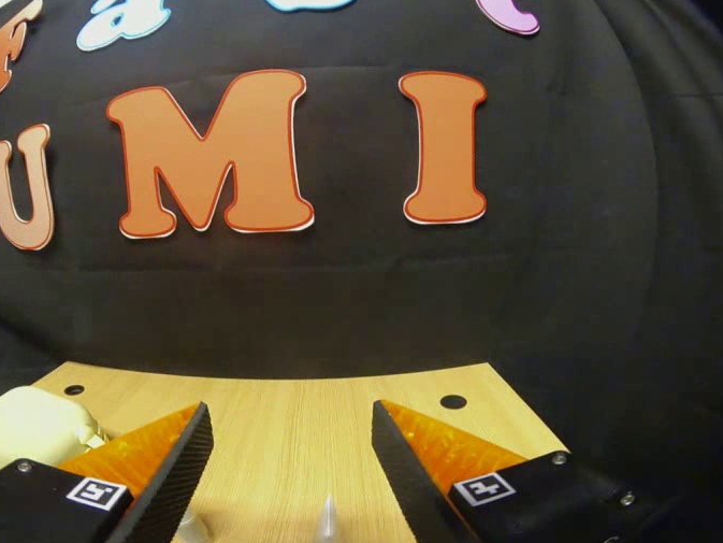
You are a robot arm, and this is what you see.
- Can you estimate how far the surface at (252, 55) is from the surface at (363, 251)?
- About 16.6 inches.
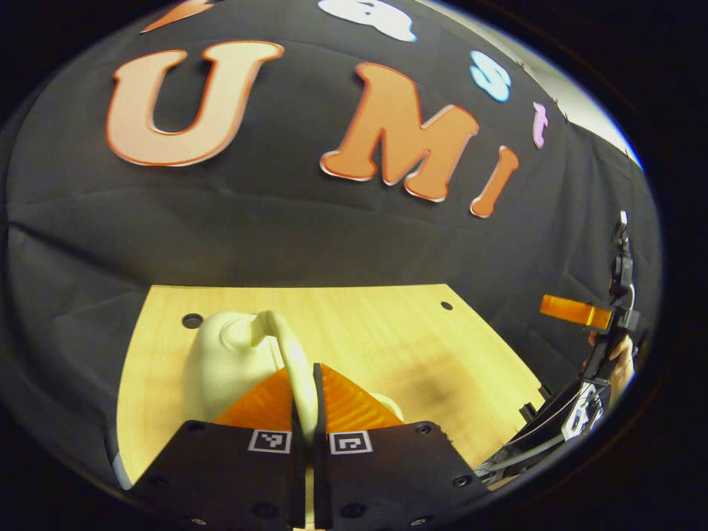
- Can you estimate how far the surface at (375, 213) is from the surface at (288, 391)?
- About 18.9 inches.
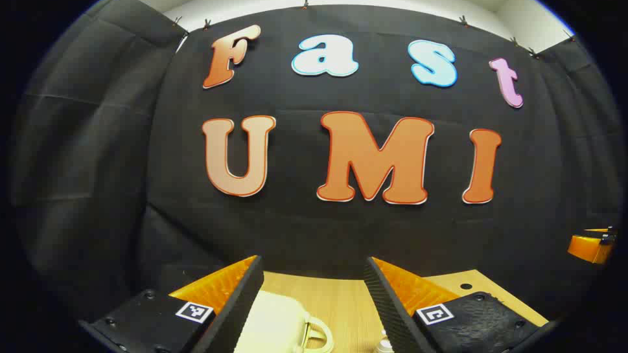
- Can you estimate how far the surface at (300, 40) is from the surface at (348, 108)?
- About 14.2 inches.
